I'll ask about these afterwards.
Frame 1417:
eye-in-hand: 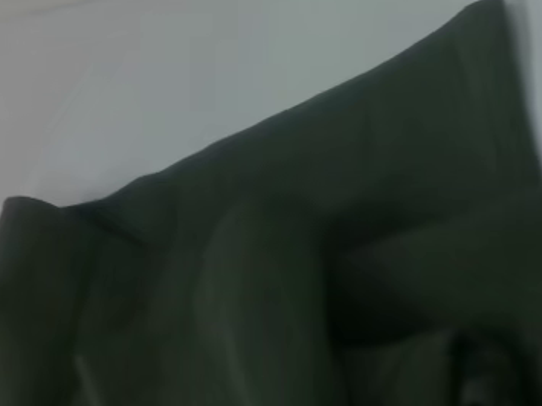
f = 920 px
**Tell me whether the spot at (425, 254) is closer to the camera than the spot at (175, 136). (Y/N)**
Y.

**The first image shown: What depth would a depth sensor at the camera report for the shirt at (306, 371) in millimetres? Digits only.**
269

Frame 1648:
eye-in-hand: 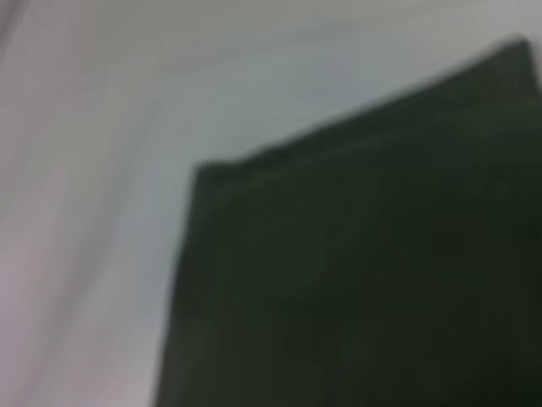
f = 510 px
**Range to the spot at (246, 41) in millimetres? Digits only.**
429

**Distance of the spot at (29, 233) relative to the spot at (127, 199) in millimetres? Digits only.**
134

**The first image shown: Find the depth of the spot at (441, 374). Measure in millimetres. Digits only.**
259

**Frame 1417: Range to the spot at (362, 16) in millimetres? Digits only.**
369

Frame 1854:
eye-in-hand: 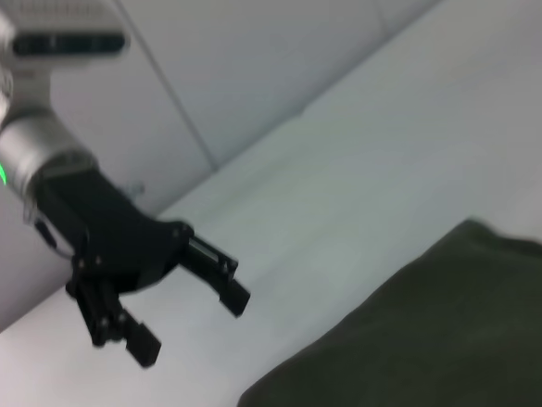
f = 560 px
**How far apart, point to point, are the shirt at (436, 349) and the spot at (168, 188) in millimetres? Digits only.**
581

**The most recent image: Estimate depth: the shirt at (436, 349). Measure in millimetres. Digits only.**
391

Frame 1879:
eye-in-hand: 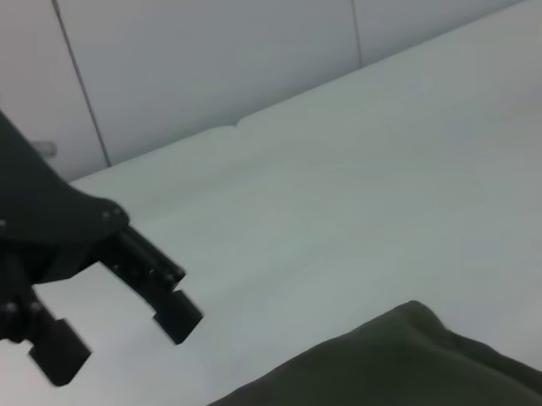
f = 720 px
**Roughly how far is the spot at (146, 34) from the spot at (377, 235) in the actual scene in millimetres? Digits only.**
424

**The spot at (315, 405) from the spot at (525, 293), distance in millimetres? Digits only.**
164

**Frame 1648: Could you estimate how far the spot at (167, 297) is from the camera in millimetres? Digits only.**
357

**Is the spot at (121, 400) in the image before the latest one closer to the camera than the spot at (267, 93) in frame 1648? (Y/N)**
N.

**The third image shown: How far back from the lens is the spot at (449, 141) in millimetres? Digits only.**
611

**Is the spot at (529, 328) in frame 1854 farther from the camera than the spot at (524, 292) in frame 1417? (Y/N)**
Y.

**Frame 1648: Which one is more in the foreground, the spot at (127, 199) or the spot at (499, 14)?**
spot at (499, 14)

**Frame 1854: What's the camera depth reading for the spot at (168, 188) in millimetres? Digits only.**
886

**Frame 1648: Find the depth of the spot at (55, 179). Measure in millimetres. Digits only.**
512

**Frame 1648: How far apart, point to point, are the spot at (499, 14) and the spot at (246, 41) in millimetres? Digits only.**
202

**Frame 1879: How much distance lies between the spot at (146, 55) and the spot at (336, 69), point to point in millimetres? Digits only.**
277

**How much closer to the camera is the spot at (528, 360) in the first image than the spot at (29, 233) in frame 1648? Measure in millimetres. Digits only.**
235

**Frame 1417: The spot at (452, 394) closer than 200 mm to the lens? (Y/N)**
N.

